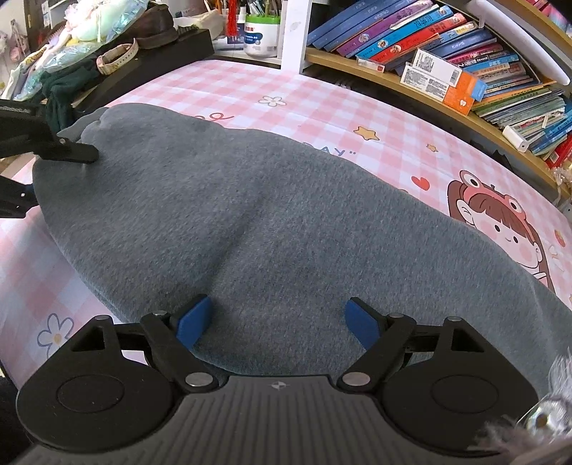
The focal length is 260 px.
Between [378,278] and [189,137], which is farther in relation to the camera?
[189,137]

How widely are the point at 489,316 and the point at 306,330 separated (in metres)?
0.131

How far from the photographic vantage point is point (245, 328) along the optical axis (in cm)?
11.9

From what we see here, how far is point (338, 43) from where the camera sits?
417mm

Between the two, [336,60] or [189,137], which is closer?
[189,137]

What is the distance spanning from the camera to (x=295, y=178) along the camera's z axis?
0.159m

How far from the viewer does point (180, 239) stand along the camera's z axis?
0.132 meters

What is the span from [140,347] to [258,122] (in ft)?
0.931

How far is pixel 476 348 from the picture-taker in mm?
62

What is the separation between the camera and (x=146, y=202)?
0.142 meters

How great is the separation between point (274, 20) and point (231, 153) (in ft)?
1.529

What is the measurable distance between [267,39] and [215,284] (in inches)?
21.35

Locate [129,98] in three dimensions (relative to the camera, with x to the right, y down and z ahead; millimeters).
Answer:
(-232, -222, 334)

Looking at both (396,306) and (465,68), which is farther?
(465,68)

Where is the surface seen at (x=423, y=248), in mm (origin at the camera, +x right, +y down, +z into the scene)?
(90, 6, 146)

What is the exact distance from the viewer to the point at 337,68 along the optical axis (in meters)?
0.407

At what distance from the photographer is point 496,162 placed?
13.59 inches

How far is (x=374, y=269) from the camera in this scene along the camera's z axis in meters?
0.138

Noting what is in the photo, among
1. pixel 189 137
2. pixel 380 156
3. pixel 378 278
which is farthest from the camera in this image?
pixel 380 156

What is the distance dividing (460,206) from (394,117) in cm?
19.2

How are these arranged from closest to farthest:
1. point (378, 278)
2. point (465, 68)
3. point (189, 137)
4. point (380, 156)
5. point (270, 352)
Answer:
point (270, 352) → point (378, 278) → point (189, 137) → point (380, 156) → point (465, 68)

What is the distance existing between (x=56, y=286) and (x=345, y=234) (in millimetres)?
207

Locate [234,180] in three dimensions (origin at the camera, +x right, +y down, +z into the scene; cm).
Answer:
(-2.5, -3.4, 15.4)
